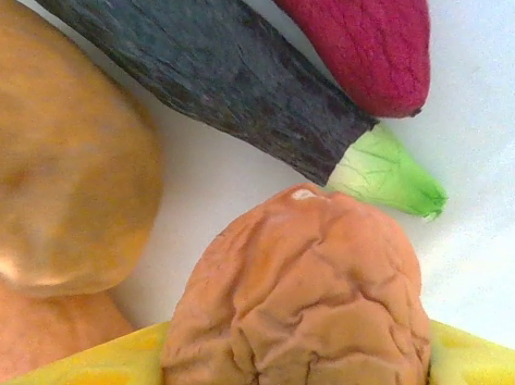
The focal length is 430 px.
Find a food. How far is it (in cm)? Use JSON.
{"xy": [296, 343], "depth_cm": 6.4}
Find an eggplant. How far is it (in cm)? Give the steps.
Position in the image: (166, 22)
Endpoints: (166, 105), (246, 5)
Span in the image = sqrt((246 - 166)**2 + (105 - 5)**2) = 128 px
True span ~ 3.2 cm
Depth = focal length * true span / span in the image = 430 * 3.2 / 128 = 10.8 cm
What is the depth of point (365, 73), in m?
0.10
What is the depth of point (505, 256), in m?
0.13
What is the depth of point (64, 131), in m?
0.09
